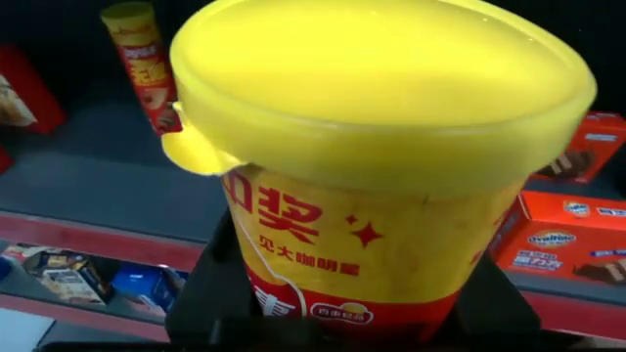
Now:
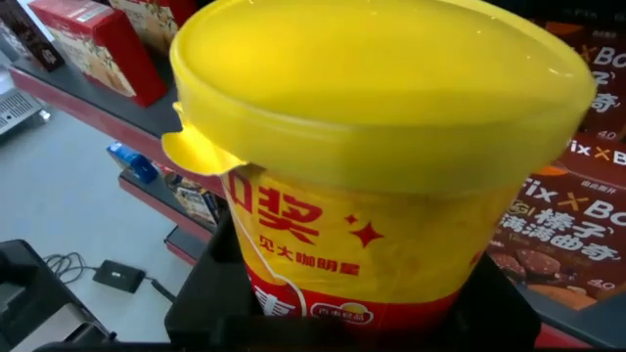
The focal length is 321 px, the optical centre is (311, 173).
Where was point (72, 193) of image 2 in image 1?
out of view
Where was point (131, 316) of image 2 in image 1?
out of view
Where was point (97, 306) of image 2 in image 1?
out of view
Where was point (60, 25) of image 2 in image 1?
out of view
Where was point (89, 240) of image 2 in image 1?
out of view
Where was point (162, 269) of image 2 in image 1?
out of view
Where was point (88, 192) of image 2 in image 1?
out of view
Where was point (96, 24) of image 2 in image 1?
out of view
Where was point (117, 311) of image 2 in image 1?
out of view
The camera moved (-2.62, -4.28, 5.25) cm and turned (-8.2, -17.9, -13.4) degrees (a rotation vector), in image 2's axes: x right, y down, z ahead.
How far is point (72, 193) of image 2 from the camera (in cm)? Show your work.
Same point in image 1: out of view, so can't triangulate
Estimated depth ≈ 165.6 cm
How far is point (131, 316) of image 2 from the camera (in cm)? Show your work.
Same point in image 1: out of view, so can't triangulate
Estimated depth ≈ 126.3 cm
